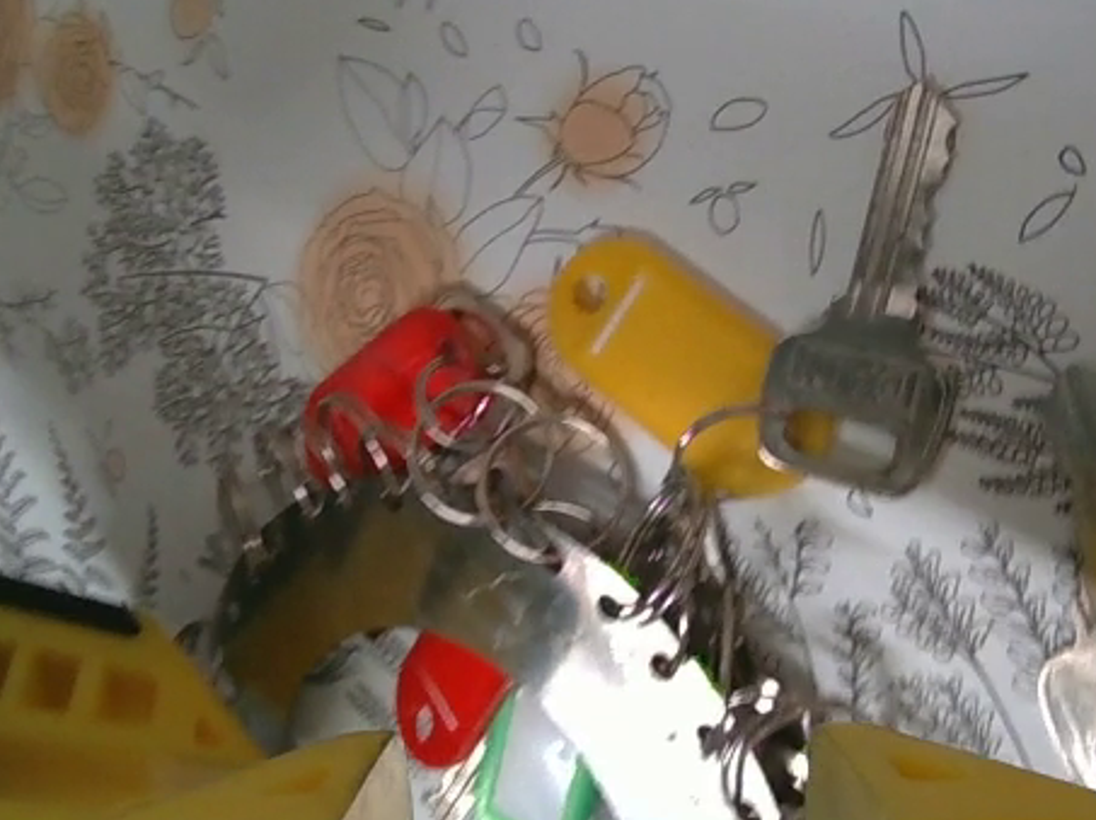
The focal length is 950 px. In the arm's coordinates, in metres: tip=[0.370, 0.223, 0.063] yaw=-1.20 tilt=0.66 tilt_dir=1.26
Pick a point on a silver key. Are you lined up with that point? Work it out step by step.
Silver key: pixel (857, 380)
Spot straight below the gripper: (785, 641)
Error right in the picture ≈ 0.011 m
Error up in the picture ≈ 0.037 m
Picture right, in the arm's axes = (cos(yaw), sin(yaw)) = (cos(-1.20), sin(-1.20)) = (0.362, -0.932)
Picture up, in the arm's axes = (-sin(yaw), cos(yaw)) = (0.932, 0.362)
Move = error right × picture right + error up × picture up = 0.011 × (0.362, -0.932) + 0.037 × (0.932, 0.362) = (0.038, 0.003) m
New position = tip + move = (0.370, 0.223) + (0.038, 0.003) = (0.408, 0.226) m
Length of the move = √(0.038² + 0.003²) = 0.038 m
Lined up (within 0.02 m)? 0.038 ≥ 0.02, so no
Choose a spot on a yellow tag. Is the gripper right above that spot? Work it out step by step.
Yellow tag: pixel (642, 325)
Spot straight below the gripper: (785, 641)
Error right in the picture ≈ -0.021 m
Error up in the picture ≈ 0.047 m
Picture right, in the arm's axes = (cos(yaw), sin(yaw)) = (cos(-1.20), sin(-1.20)) = (0.362, -0.932)
Picture up, in the arm's axes = (-sin(yaw), cos(yaw)) = (0.932, 0.362)
Move = error right × picture right + error up × picture up = -0.021 × (0.362, -0.932) + 0.047 × (0.932, 0.362) = (0.036, 0.037) m
New position = tip + move = (0.370, 0.223) + (0.036, 0.037) = (0.406, 0.260) m
Length of the move = √(0.036² + 0.037²) = 0.052 m
Lined up (within 0.02 m)? 0.052 ≥ 0.02, so no
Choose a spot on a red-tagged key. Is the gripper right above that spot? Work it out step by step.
Red-tagged key: pixel (453, 690)
Spot straight below the gripper: (785, 641)
Error right in the picture ≈ -0.056 m
Error up in the picture ≈ -0.014 m
Picture right, in the arm's axes = (cos(yaw), sin(yaw)) = (cos(-1.20), sin(-1.20)) = (0.362, -0.932)
Picture up, in the arm's axes = (-sin(yaw), cos(yaw)) = (0.932, 0.362)
Move = error right × picture right + error up × picture up = -0.056 × (0.362, -0.932) + (-0.014) × (0.932, 0.362) = (-0.033, 0.047) m
New position = tip + move = (0.370, 0.223) + (-0.033, 0.047) = (0.337, 0.270) m
Length of the move = √((-0.033)² + 0.047²) = 0.057 m
Lined up (within 0.02 m)? 0.057 ≥ 0.02, so no
